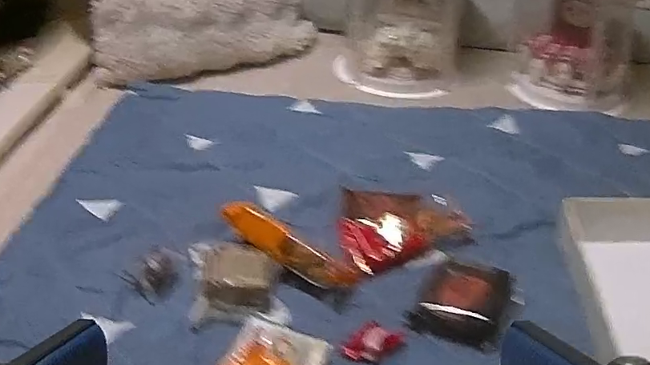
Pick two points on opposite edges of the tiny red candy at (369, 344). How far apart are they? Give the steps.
True size ~ 3.9 cm
Edge pixels: (351, 359), (390, 330)
Apparent size = sqrt((390 - 351)**2 + (359 - 330)**2) = 49 px
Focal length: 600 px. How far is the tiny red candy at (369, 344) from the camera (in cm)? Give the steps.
Distance = focal length * true size / apparent size = 600 * 3.9 / 49 = 47.8 cm
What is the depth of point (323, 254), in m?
0.505
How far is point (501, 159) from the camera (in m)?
0.666
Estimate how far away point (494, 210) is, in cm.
59.4
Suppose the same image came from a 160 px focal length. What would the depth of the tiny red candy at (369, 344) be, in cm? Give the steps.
Distance = focal length * true size / apparent size = 160 * 3.9 / 49 = 12.7 cm
